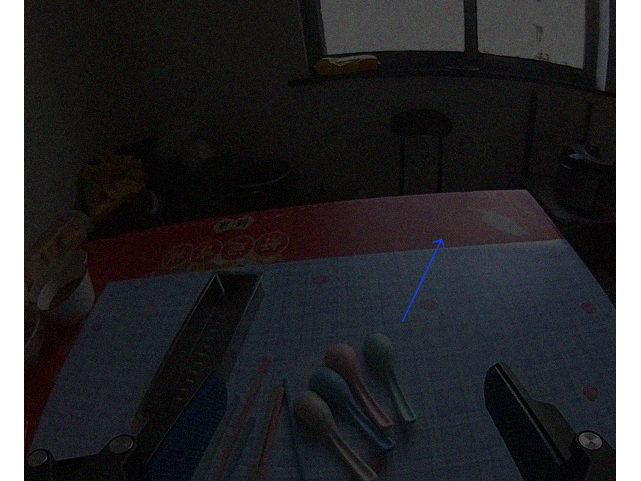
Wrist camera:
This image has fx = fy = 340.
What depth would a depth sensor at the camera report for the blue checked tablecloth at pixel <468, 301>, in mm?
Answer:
473 mm
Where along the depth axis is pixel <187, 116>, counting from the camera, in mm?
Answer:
1230 mm
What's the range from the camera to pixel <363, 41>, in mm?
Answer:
1305 mm
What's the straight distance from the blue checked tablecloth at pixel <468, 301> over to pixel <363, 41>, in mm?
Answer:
1281 mm
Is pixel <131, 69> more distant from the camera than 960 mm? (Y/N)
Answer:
Y
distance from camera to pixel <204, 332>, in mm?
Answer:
506 mm
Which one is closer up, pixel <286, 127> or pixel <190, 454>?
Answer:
Pixel <190, 454>
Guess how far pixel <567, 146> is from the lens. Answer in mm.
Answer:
1131 mm
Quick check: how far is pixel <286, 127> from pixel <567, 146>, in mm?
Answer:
1205 mm
